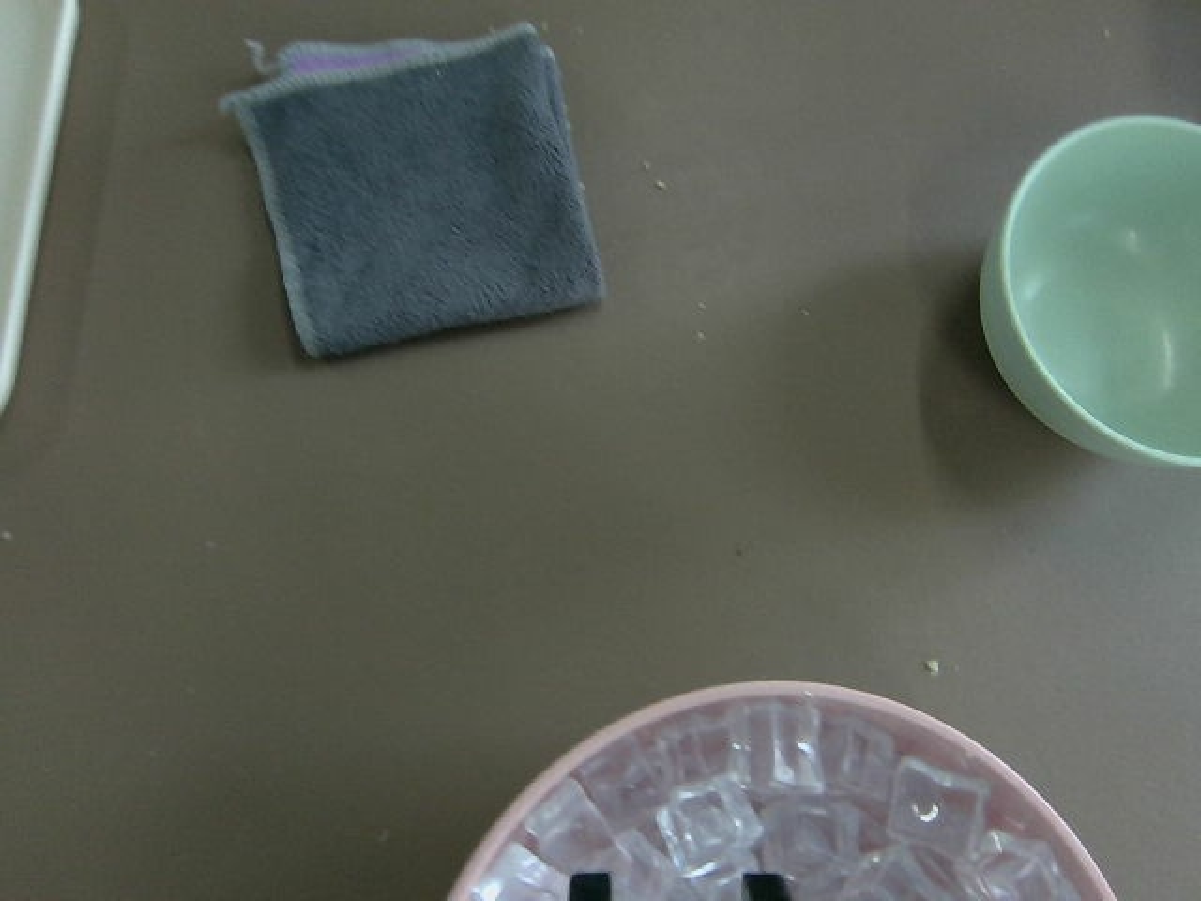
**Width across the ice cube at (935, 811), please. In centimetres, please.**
Approximately 2.5 cm

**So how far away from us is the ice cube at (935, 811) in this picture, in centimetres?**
Approximately 25.4 cm

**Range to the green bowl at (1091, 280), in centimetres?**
Approximately 36.3 cm

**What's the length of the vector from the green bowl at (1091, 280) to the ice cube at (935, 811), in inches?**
Approximately 9.2 in

